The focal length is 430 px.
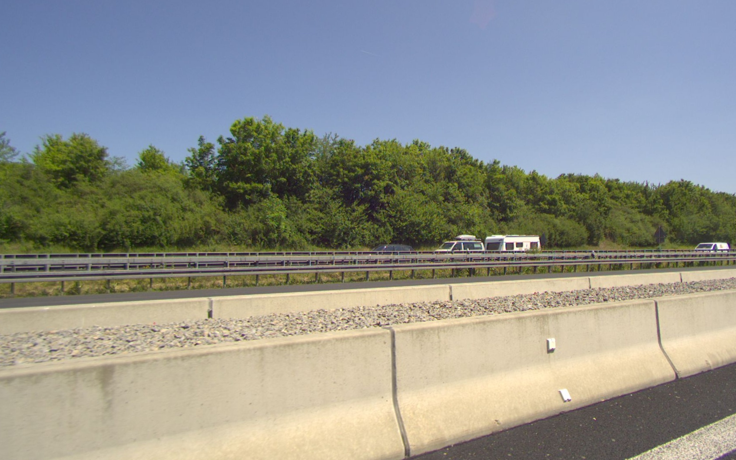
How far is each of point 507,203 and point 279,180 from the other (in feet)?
101

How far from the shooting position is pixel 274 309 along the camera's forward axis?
5.21 metres

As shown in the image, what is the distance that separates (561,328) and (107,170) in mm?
46616

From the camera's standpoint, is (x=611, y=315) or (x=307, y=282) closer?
(x=611, y=315)

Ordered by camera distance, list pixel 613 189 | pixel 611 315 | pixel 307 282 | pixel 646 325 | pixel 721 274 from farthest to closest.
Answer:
pixel 613 189, pixel 307 282, pixel 721 274, pixel 646 325, pixel 611 315

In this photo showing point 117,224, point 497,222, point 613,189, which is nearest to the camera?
point 117,224

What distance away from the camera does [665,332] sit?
483 centimetres

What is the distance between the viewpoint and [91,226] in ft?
114

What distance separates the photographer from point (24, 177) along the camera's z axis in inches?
1477

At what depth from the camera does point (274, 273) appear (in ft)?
67.1

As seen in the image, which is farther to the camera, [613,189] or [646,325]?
[613,189]

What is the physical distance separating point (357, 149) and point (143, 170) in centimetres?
2129

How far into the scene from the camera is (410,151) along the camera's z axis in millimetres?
55457

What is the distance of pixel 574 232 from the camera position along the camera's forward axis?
60.7 metres

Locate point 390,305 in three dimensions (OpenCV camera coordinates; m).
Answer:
(0.29, 0.93, 5.50)

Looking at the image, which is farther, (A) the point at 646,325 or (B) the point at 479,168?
(B) the point at 479,168

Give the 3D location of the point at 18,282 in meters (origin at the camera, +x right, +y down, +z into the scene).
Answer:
(-12.70, 1.86, 15.92)

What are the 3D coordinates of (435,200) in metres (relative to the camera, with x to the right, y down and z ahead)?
(8.76, -3.58, 54.72)

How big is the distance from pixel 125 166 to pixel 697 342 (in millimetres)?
47186

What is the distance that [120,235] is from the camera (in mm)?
35930

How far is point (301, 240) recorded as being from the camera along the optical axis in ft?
138

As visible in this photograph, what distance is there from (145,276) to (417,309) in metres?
16.2

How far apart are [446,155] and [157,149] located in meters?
34.4
